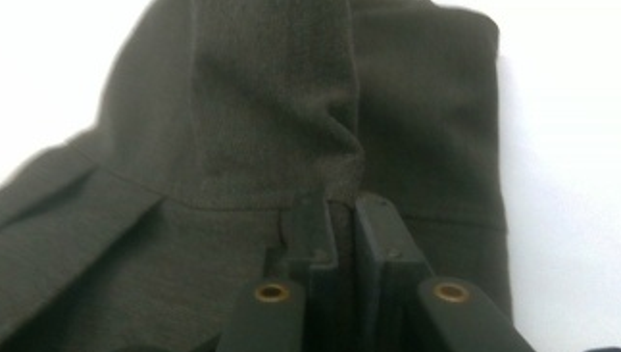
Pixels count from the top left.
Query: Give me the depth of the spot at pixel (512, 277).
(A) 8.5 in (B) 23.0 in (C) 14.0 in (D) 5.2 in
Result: (A)
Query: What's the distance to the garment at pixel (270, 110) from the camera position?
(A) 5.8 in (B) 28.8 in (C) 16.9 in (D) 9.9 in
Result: (A)
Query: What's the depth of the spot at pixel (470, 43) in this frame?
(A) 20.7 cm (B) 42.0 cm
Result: (A)
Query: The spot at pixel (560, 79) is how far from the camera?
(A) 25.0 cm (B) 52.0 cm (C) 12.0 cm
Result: (A)
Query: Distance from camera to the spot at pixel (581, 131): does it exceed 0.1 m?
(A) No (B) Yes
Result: (B)
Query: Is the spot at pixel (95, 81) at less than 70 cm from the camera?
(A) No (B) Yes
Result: (B)
